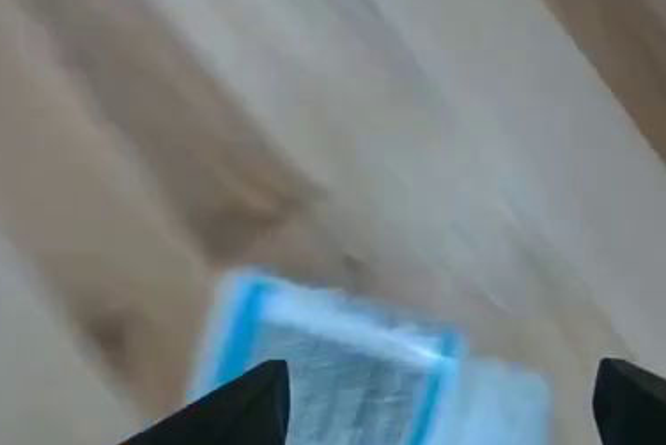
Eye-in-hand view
> Is the white bottle more than 40mm out of line with the gripper's direction of pointing? (Y/N)
N
> moving the gripper 60mm forward: do the fingertips end up past the white bottle? (Y/N)
Y
